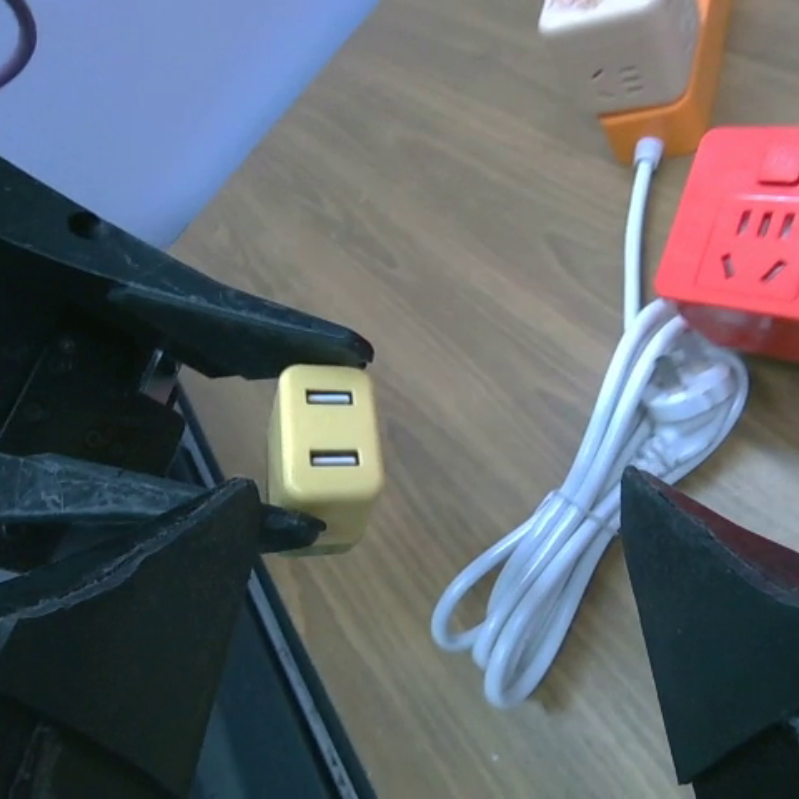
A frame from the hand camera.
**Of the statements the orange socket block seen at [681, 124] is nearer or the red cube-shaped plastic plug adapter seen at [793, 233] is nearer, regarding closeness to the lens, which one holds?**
The red cube-shaped plastic plug adapter is nearer.

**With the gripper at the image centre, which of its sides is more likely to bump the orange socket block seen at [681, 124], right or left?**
Right.

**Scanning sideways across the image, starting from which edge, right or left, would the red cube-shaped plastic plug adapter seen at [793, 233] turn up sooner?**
Right.

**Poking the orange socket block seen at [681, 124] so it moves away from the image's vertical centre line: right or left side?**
Left.

